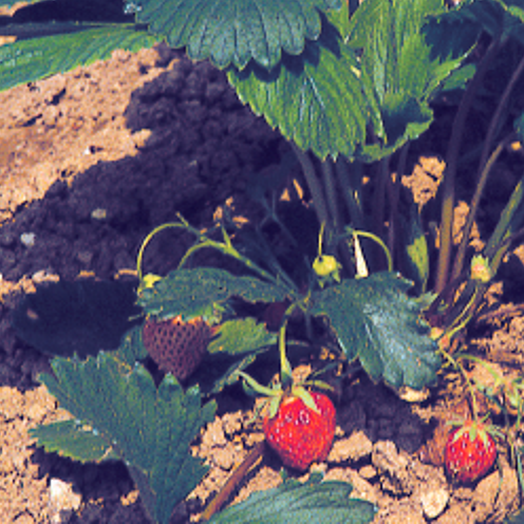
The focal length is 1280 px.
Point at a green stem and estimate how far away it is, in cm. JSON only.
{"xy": [455, 165], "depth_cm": 50.2}
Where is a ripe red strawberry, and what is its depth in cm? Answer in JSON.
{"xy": [301, 427], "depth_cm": 46.3}
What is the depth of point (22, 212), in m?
0.546
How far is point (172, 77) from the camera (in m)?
0.593
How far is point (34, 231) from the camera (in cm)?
54.1
